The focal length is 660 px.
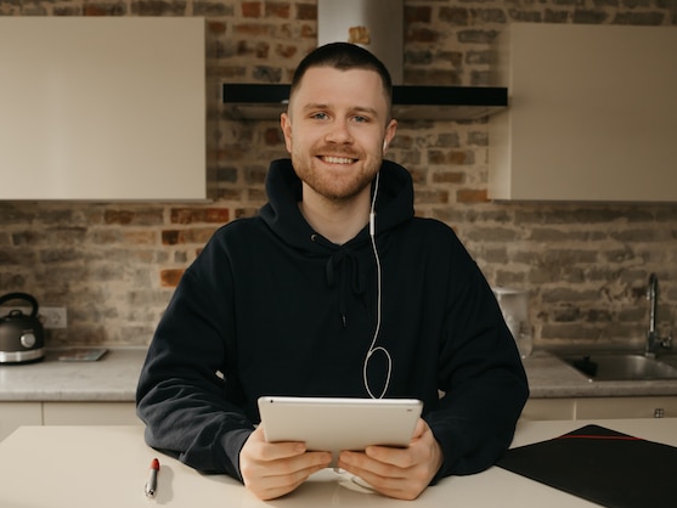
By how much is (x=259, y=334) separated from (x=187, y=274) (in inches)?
8.6

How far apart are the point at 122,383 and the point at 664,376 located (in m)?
2.13

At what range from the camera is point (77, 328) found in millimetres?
2889

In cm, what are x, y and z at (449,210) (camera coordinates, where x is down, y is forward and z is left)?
(-19, 293, -49)

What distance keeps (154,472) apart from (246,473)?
185 mm

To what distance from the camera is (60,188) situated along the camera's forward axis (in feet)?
7.98

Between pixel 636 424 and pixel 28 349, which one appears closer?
pixel 636 424

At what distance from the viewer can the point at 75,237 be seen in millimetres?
2869

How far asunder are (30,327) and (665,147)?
2.58 m

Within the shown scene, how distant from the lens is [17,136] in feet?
7.91

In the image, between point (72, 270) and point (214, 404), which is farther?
point (72, 270)

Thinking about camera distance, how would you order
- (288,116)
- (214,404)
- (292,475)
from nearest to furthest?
(292,475), (214,404), (288,116)

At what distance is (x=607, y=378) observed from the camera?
2489 mm

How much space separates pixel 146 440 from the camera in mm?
1274

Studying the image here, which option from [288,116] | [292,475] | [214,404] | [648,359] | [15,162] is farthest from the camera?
[648,359]

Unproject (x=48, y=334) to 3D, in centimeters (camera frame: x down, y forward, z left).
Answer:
(35, 288, 127)

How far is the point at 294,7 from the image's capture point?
282 cm

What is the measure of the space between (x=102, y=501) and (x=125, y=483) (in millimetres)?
69

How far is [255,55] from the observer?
282cm

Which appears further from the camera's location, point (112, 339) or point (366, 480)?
point (112, 339)

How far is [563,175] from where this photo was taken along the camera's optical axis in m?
2.56

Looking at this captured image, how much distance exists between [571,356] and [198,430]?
2114mm

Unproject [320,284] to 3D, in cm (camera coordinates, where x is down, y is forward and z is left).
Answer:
(7, 153, 4)
